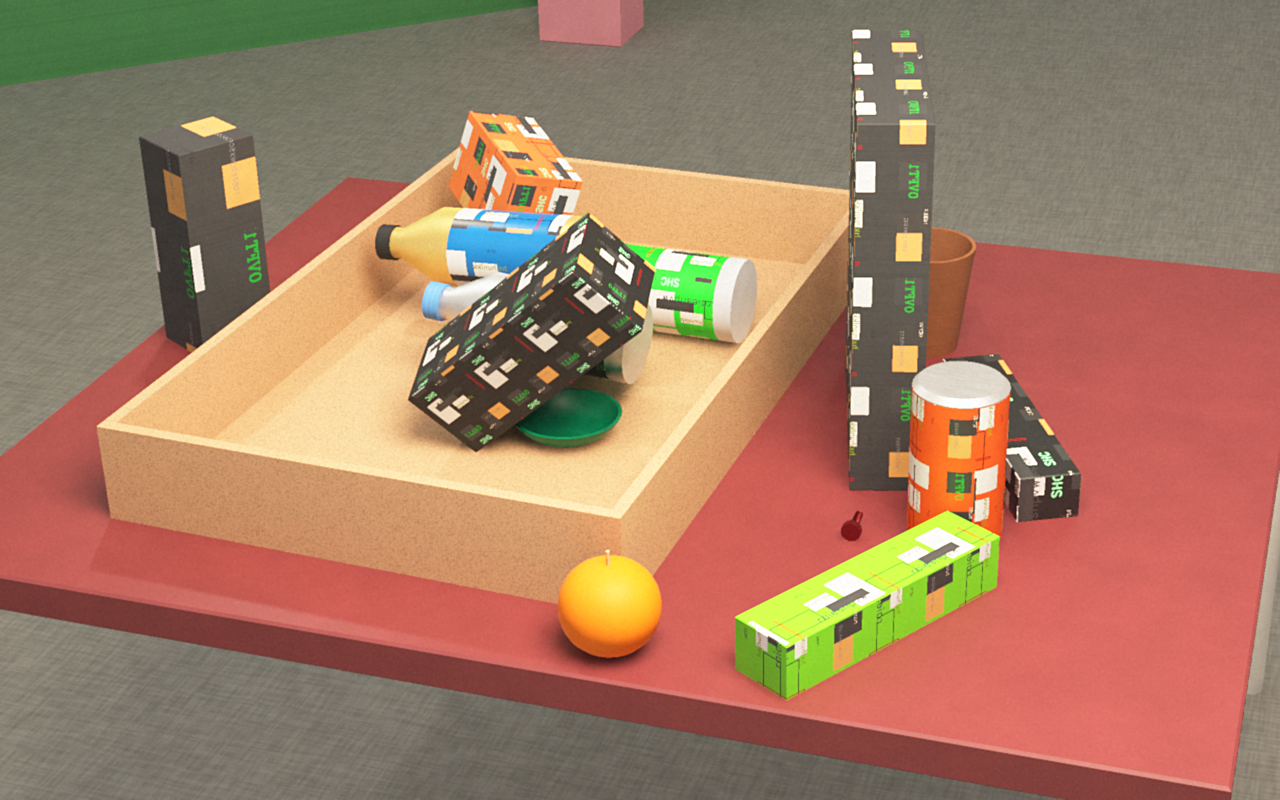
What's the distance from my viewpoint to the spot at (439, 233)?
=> Approx. 5.8 feet.
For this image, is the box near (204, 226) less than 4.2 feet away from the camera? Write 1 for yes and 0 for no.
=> 0
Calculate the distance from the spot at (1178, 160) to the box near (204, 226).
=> Approx. 9.0 feet.
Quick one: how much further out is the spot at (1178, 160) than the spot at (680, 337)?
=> Approx. 7.5 feet.
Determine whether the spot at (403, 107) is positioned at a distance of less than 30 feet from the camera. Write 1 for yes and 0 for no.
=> 1
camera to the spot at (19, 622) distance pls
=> Approx. 8.9 feet.
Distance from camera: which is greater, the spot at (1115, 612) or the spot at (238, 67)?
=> The spot at (238, 67).
